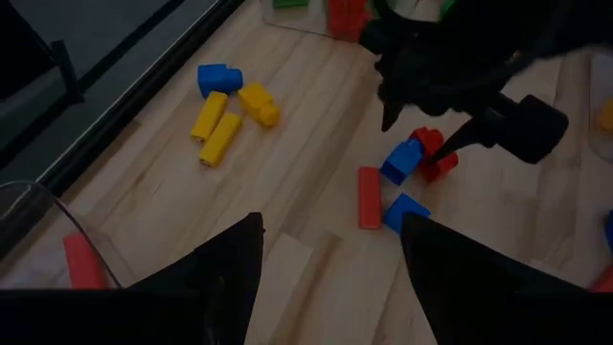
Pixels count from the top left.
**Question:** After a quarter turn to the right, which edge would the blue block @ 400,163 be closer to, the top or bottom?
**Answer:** bottom

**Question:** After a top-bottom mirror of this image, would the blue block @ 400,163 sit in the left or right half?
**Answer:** right

